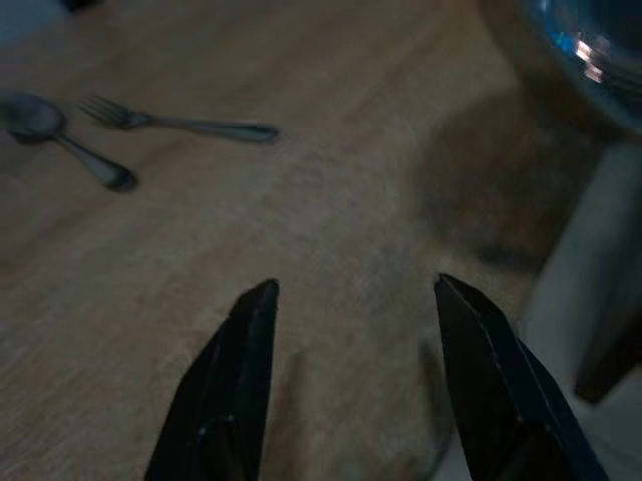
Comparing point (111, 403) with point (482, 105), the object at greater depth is point (482, 105).
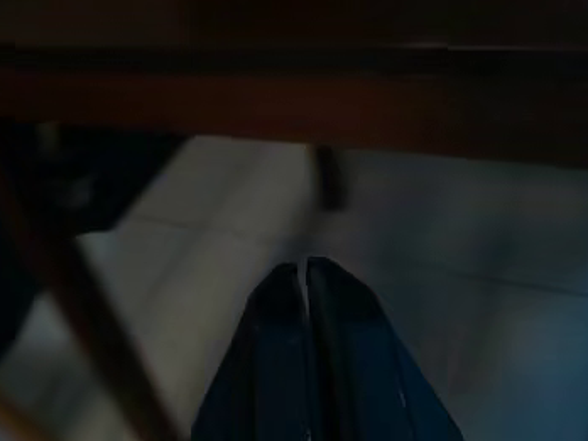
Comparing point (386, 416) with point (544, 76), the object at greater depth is point (544, 76).
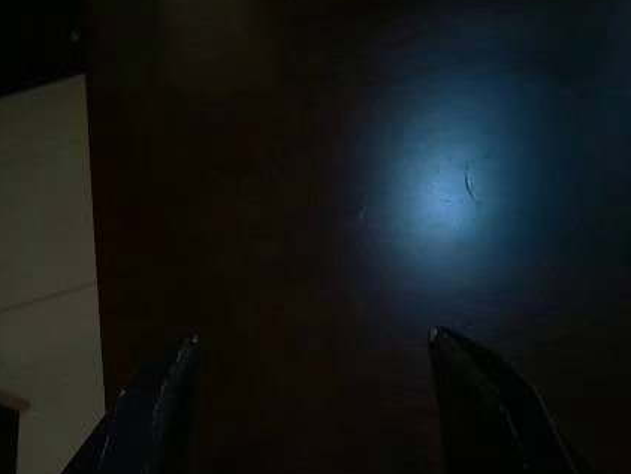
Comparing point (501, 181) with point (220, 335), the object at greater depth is point (501, 181).
